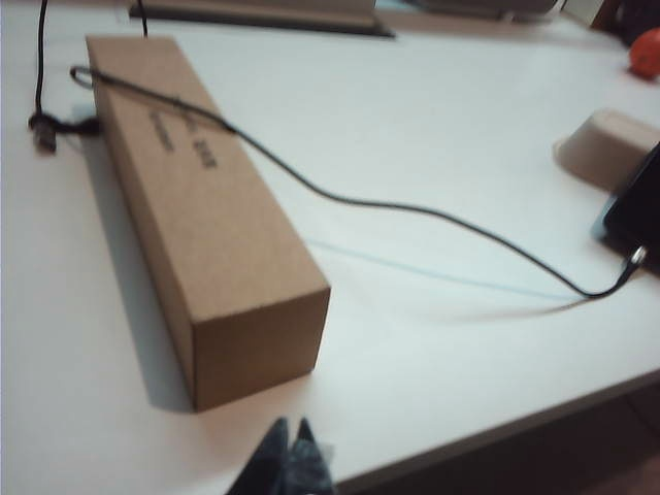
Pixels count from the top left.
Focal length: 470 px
distance camera the surface at (563, 41)
91.0 centimeters.
How far into the scene is the surface at (266, 98), counting from the camera?
49.0 centimeters.
Estimate depth: the surface at (293, 19).
68.6 centimeters.
Is the surface at (466, 273) more in the foreground than the surface at (174, 469)? Write 1 for yes and 0 for no.
0
Looking at this photo, what's the depth of the surface at (440, 329)?
30.4 centimeters.
From the camera, how far is the surface at (175, 218)?
23.3 centimeters.
How long would a straight line from the surface at (440, 329) to the surface at (293, 19) be?
56.0 centimeters.
Judging from the image, how far is the surface at (175, 218) from the surface at (266, 98)?
29.4 centimeters.
